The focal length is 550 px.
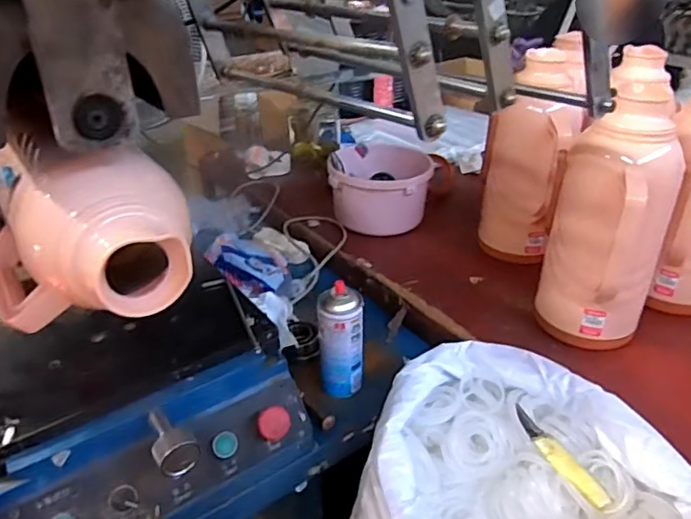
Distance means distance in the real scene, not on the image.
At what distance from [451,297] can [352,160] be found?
39.3cm

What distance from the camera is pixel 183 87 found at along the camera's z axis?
441 mm

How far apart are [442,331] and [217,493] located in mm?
401

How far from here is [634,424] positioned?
2.069ft

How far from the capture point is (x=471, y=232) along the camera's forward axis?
102.6 centimetres

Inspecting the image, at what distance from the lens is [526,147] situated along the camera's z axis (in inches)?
34.34

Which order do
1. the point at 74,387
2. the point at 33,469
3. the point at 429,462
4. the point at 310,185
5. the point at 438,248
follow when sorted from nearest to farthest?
the point at 33,469 < the point at 74,387 < the point at 429,462 < the point at 438,248 < the point at 310,185

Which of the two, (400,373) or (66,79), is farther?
(400,373)

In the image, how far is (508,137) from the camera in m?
0.89

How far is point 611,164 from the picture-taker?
0.66 m

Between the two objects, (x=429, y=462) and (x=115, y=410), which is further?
(x=429, y=462)

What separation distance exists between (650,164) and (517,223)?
0.30 m

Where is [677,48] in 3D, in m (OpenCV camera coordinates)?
(1.135, -0.720, 1.826)

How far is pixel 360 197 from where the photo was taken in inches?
39.55

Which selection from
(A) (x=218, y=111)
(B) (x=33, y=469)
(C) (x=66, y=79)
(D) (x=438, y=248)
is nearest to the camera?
(C) (x=66, y=79)

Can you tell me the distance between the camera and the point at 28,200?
44.0 centimetres

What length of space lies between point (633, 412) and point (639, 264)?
0.643 feet

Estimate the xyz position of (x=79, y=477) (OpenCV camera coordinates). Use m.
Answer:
(-0.261, 0.215, 0.549)

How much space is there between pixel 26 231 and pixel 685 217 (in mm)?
791

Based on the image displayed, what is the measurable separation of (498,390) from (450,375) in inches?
2.51

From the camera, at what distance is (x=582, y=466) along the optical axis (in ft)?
2.08

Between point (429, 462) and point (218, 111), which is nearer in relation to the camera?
point (429, 462)

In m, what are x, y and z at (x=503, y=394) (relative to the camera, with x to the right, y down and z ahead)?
(0.206, 0.175, 0.706)
